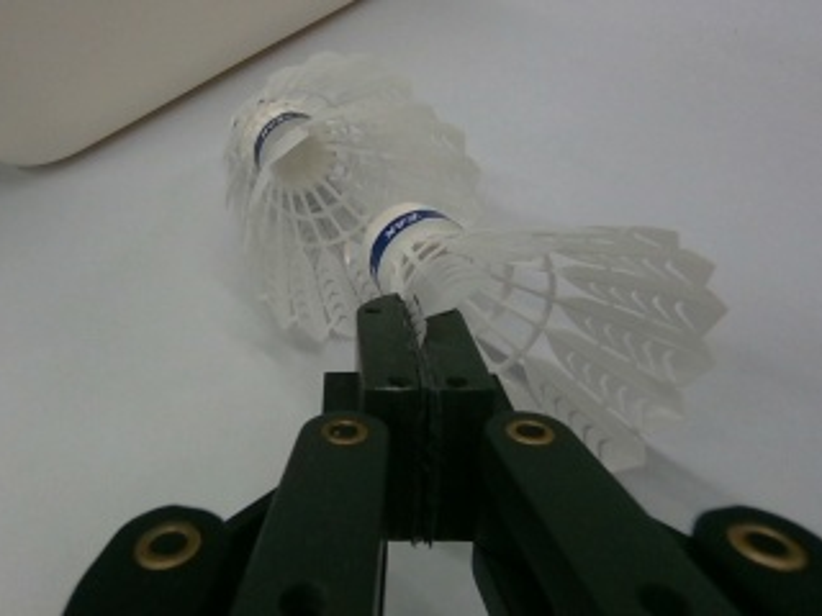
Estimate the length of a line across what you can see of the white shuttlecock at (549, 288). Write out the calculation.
Actual size ≈ 6.6 cm
Edges: (425, 205), (688, 380)
Size in the image = sqrt((688 - 425)^2 + (380 - 205)^2) = 316 px
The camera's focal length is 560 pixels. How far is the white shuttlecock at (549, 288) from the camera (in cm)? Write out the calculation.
Depth = focal length * actual size / size in the image = 560 * 6.6 / 316 = 11.7 cm
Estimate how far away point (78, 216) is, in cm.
21.1
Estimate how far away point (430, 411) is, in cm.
7.8
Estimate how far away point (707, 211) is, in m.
0.17
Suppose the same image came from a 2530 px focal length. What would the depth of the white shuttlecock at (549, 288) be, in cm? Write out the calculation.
Depth = focal length * actual size / size in the image = 2530 * 6.6 / 316 = 52.8 cm
